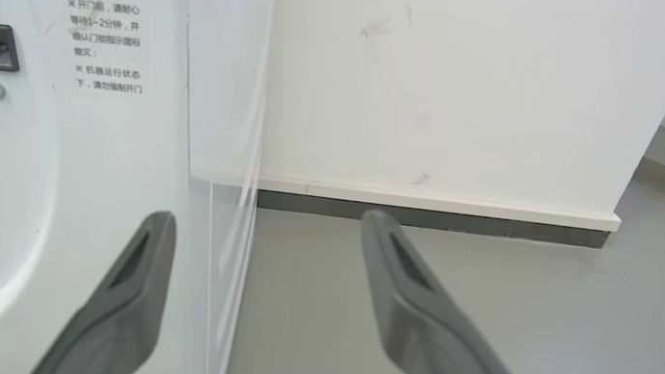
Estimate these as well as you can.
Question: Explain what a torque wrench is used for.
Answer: A torque wrench is used to tighten a nut or bolt to a specific torque.

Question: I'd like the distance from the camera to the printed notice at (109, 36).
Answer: 18.9 cm.

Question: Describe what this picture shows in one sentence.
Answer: Two open grey gripper fingers point toward a grey floor and a scuffed white wall with a dark strip along its base, beside a white machine with Chinese text printed on it and a translucent plastic sheet.

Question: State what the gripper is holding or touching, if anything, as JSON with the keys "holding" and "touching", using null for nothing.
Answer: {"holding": null, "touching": null}

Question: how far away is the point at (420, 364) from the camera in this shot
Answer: 8.2 cm.

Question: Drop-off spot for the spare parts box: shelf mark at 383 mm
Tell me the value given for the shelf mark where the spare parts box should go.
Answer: The shelf mark for the spare parts box is at 383 mm.

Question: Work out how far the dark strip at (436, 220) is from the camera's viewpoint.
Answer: 97.8 cm.

